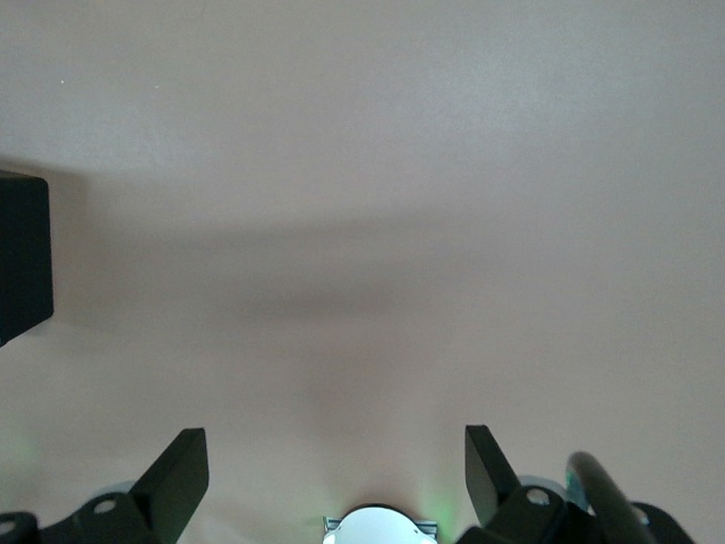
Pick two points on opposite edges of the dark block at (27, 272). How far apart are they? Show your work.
Actual span ~ 22.6 cm
Opposite edges: (27, 175), (27, 330)
Apparent span = 330 - 175 = 155 px
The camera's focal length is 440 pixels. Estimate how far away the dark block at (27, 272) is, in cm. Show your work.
Distance = focal length * actual span / apparent span = 440 * 22.6 / 155 = 64.2 cm
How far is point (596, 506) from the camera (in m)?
0.110
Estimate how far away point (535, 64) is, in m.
0.507
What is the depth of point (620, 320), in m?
0.573
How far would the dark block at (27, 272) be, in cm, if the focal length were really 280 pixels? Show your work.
Distance = focal length * actual span / apparent span = 280 * 22.6 / 155 = 40.8 cm
